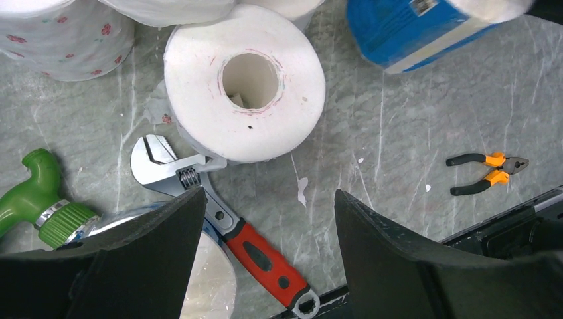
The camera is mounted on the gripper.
Query: If you spun the picture half a turn, which of the green pipe fitting near (32, 204) or the blue-wrapped paper towel roll near (407, 31) would sit lower in the frame?
Result: the blue-wrapped paper towel roll
Query: If a vertical crop line were drawn between the blue-wrapped paper towel roll near (407, 31) and the pink-dotted roll near (67, 36), which side, right or left, should you keep to retain the blue-wrapped paper towel roll near (407, 31)?
Result: right
Query: With pixel rows counted downward from the top edge, which has the larger row number, the green pipe fitting near (32, 204) or the pink-dotted roll near (67, 36)?
Result: the green pipe fitting
Query: If the gripper needs to reach the green pipe fitting near (32, 204), does it go left or right from the camera's viewpoint?
Result: left
Query: If a divider is placed between the green pipe fitting near (32, 204) and the blue-wrapped paper towel roll near (407, 31), on which side of it in the image does the green pipe fitting near (32, 204) end up, right or left?
Result: left
